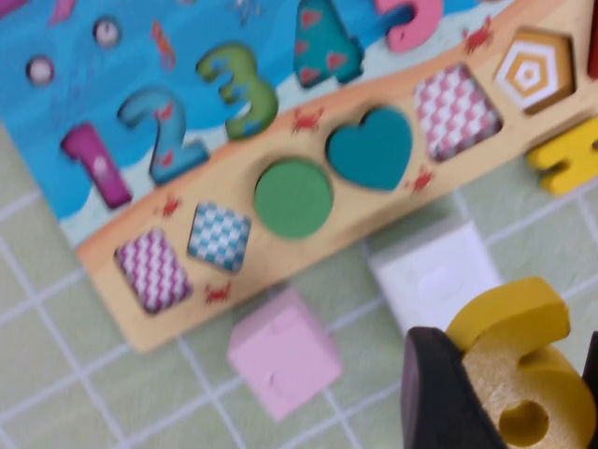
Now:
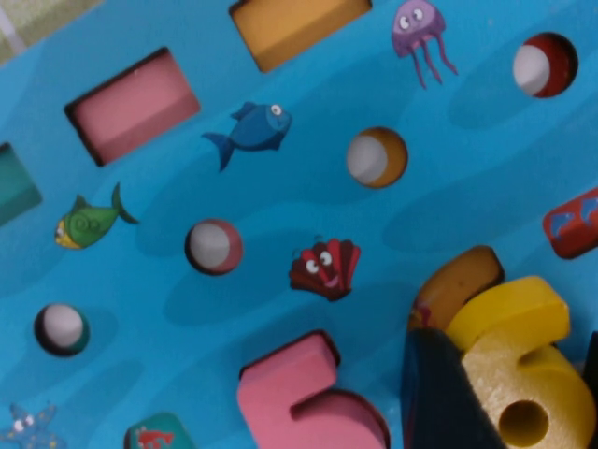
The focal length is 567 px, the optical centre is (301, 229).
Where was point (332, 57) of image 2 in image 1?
out of view
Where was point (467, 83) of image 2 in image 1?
out of view
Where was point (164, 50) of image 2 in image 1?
out of view
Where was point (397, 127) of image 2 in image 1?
out of view
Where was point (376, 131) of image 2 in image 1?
out of view
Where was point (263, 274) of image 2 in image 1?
out of view
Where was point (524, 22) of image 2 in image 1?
out of view
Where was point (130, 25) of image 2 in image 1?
out of view
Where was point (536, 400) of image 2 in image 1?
moved
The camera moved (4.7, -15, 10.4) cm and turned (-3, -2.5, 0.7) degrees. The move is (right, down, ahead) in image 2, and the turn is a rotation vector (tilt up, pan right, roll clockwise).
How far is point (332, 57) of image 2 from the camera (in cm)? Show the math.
Same point in image 1: out of view, so can't triangulate
Estimated depth ≈ 11.5 cm
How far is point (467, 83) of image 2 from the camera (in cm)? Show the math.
Same point in image 1: out of view, so can't triangulate
Estimated depth ≈ 11.5 cm
